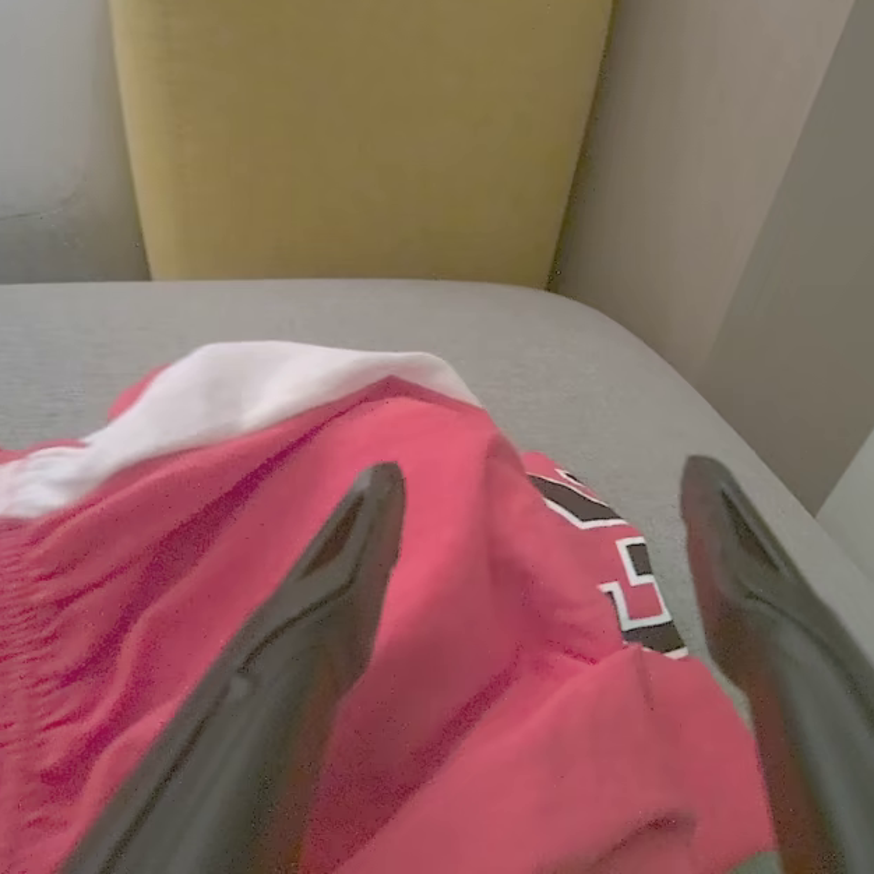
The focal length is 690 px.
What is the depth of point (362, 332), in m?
0.358
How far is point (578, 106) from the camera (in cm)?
48.2
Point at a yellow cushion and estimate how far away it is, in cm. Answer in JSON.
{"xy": [360, 10], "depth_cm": 39.0}
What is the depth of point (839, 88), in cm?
36.1
